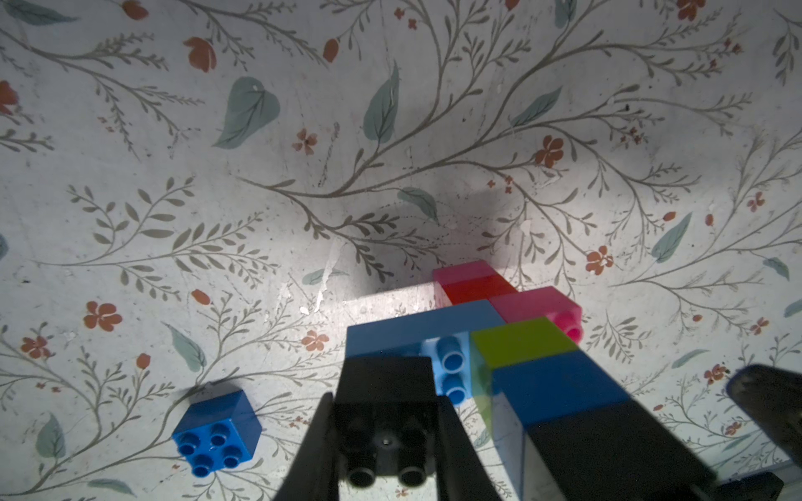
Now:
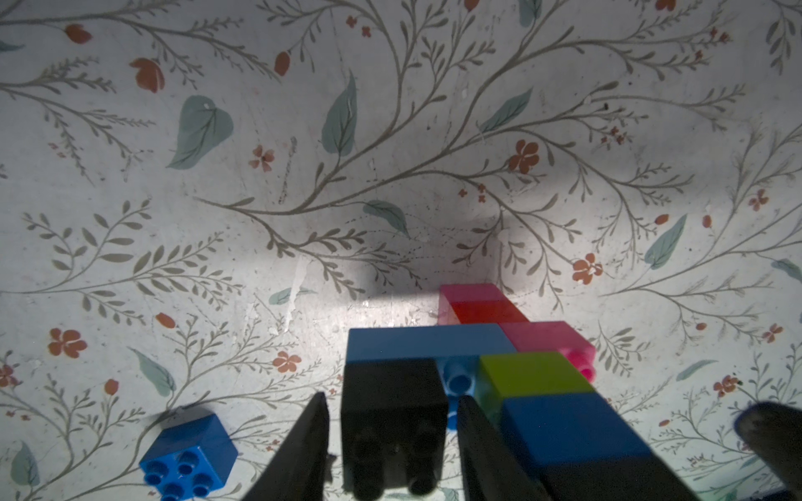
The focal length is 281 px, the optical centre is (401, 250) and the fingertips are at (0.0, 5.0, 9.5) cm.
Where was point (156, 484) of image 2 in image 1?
[188, 455]
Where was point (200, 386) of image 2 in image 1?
[230, 362]
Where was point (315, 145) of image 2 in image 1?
[357, 131]
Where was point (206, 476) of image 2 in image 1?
[237, 448]
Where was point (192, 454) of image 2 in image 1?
[223, 426]
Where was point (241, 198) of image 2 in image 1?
[282, 180]
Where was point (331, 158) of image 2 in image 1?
[370, 145]
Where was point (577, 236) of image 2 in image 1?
[592, 229]
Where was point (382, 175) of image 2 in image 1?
[418, 163]
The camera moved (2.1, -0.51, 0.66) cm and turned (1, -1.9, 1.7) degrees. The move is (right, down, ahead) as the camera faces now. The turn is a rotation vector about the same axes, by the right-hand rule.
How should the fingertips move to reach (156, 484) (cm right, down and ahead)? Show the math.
Same point in image 1: (188, 455)
Lens distortion: small
With the camera's turn undone = (188, 455) rotated by (-1, 1.9, -1.7) degrees = (206, 464)
Shift in x = 206 - 156 = 50 px
Pixels from centre = 206 - 401 = -195 px
Depth = (focal length * move right - pixels from centre * move ahead) / shift = (281 * 2.1 - (-195) * 0.66) / 50 = (590.1 - (-128.7)) / 50 = 718.8 / 50 = 14.4 cm
Right of the camera ~ -12.6 cm
Down from the camera ~ 11.3 cm
Offset = (right, down, depth) - fingertips = (-12.6, 11.3, 14.4) - (0.0, 5.0, 9.5) = (-12.6, 6.3, 4.9) cm
Between the fingers? no
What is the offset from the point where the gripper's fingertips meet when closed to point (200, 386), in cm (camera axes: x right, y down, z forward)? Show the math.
Same point in image 1: (230, 362)
Lens distortion: small
With the camera's turn undone = (230, 362) rotated by (-1, 1.9, -1.7) degrees = (245, 370)
Shift in x = 245 - 200 = 45 px
Pixels from centre = 245 - 401 = -156 px
Depth = (focal length * move right - pixels from centre * move ahead) / shift = (281 * 2.1 - (-156) * 0.66) / 45 = (590.1 - (-102.96)) / 45 = 693.06 / 45 = 15.4 cm
Right of the camera ~ -11.0 cm
Down from the camera ~ 7.0 cm
Offset = (right, down, depth) - fingertips = (-11.0, 7.0, 15.4) - (0.0, 5.0, 9.5) = (-11.0, 2.0, 5.9) cm
Between the fingers? no
